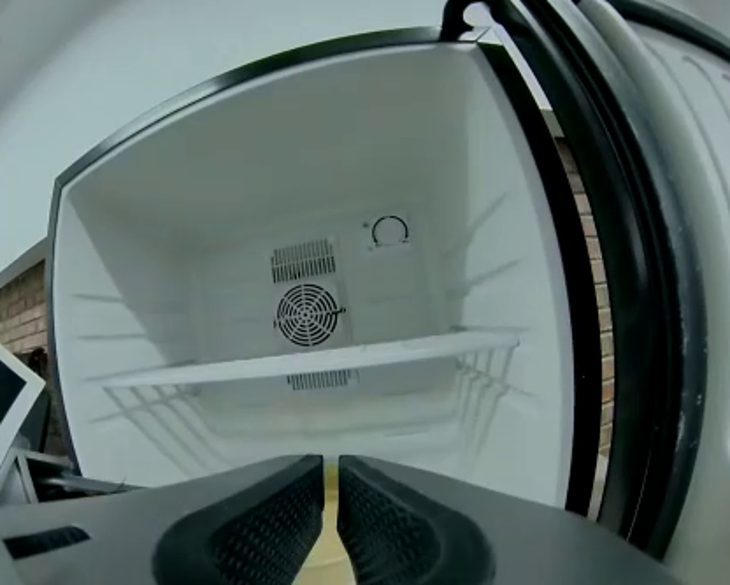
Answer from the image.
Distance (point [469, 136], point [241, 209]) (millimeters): 253
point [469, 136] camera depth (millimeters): 184
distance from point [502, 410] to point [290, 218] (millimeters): 332
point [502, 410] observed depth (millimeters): 193
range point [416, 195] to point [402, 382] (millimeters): 241
